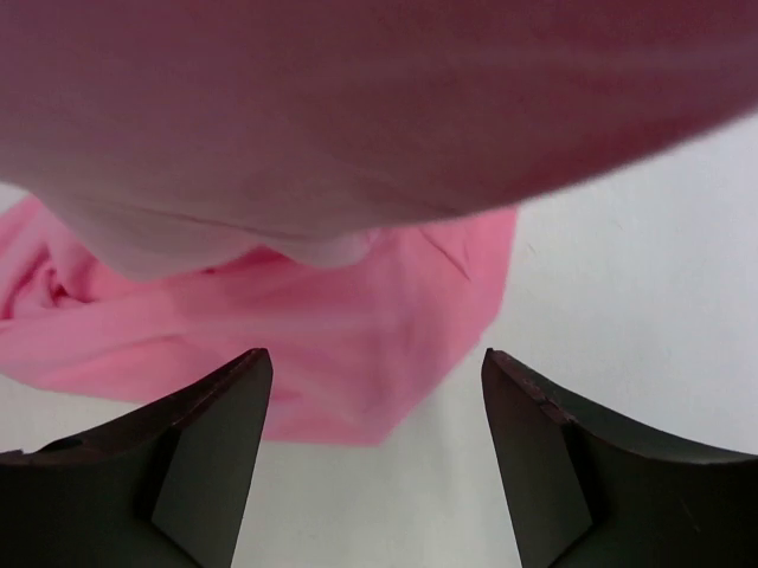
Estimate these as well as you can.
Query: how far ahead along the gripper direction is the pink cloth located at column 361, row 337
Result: roughly 72 millimeters
